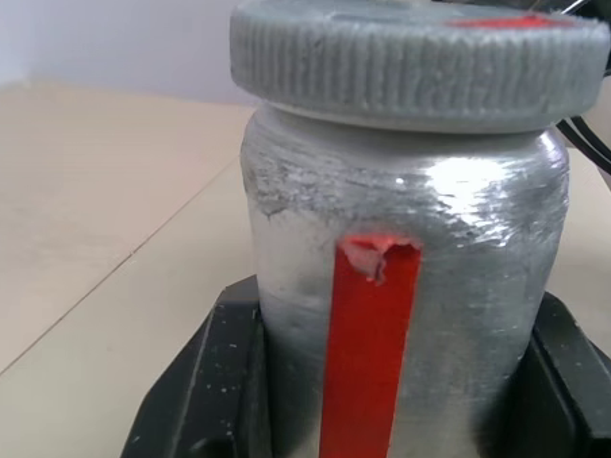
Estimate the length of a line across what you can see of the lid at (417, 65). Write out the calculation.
True size ≈ 4.2 cm
Edges: (232, 54), (602, 76)
Size in the image = sqrt((602 - 232)^2 + (76 - 54)^2) = 371 px
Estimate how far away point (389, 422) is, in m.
0.07
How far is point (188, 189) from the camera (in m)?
0.44
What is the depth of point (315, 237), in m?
0.06
